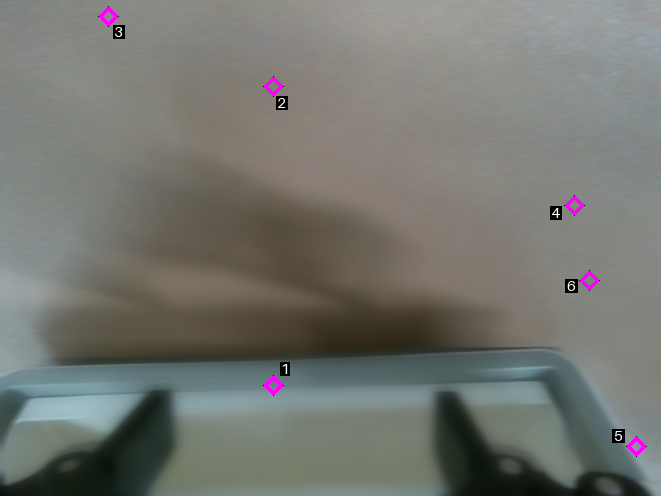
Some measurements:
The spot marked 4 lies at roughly 170 mm from the camera.
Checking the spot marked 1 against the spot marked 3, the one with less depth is the spot marked 3.
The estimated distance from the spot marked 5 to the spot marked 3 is 347 mm.
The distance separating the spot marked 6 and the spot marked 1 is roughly 149 mm.
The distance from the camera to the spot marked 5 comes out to 269 mm.
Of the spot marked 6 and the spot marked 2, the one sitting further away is the spot marked 6.
